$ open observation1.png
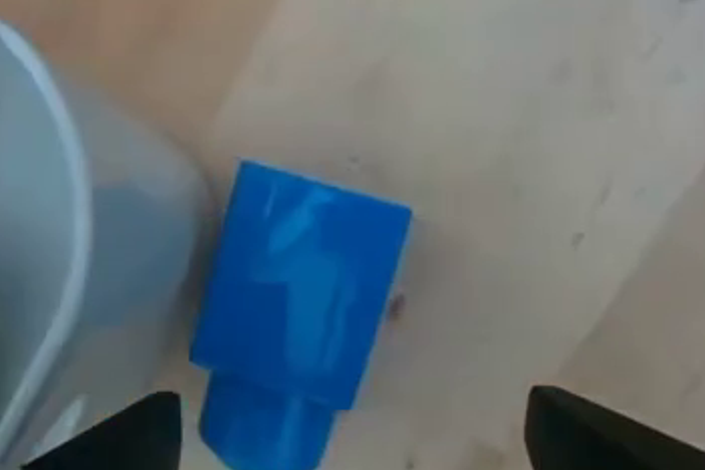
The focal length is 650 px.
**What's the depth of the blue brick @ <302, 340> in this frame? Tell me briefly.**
The camera is 11.3 centimetres from the blue brick @ <302, 340>.

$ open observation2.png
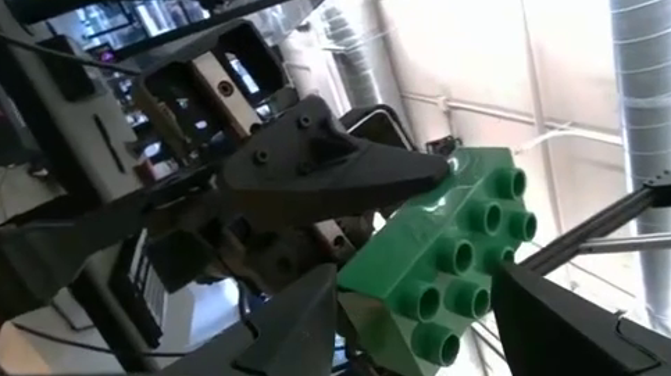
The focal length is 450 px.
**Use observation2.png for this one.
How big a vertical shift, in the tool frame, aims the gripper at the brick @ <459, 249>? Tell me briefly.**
0.3 centimetres up.

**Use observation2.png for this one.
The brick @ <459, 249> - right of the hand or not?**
Yes

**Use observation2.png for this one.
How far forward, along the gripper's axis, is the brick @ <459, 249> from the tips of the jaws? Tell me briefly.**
The brick @ <459, 249> is 0.9 centimetres ahead.

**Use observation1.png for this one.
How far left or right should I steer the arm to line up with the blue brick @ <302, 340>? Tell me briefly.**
My estimate is 0.8 centimetres to the left.

